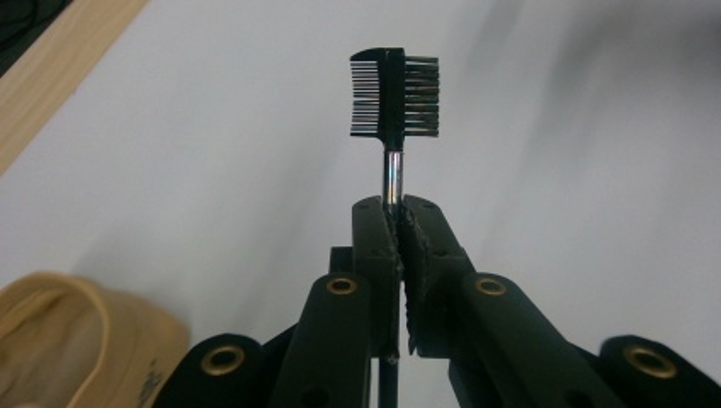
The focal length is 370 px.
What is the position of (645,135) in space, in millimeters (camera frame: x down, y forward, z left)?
(-51, 270, -210)

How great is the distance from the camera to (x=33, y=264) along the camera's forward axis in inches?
9.90

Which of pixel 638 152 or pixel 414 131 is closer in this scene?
pixel 414 131

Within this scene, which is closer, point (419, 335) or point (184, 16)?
point (419, 335)

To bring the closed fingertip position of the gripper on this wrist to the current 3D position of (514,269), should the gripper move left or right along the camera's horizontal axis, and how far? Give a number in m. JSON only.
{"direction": "right", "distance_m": 0.089}

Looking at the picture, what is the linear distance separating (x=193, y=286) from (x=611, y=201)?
0.29 metres

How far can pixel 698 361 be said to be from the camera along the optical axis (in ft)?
0.70

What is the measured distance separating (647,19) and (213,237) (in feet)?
1.29

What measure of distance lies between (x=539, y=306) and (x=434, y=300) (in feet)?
0.60

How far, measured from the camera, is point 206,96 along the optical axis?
0.30m

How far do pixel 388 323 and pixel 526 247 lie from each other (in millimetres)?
193

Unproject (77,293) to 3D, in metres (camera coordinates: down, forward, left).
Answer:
(0.045, 0.184, 0.143)

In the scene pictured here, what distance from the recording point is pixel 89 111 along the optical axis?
295 millimetres

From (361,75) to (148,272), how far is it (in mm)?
221

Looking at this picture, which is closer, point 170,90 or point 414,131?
point 414,131

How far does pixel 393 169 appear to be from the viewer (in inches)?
3.79

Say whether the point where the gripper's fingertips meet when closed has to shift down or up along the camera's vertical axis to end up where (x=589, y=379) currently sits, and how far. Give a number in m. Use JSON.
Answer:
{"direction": "down", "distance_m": 0.016}

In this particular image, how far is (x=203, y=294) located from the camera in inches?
9.38

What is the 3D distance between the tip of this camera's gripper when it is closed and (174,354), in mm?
161

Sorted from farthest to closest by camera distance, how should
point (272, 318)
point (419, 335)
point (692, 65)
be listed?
1. point (692, 65)
2. point (272, 318)
3. point (419, 335)

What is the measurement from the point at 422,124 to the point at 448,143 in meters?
0.19

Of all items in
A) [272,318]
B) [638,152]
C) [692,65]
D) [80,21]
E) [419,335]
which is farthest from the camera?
[80,21]

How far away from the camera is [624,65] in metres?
0.29

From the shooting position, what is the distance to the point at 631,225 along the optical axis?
0.24m

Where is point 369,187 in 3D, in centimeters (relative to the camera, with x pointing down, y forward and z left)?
(-1.2, 26.3, -0.6)

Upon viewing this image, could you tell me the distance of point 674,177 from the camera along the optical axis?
256 millimetres

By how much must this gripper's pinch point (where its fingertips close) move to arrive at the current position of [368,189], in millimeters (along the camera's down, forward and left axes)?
(-18, 149, 4)
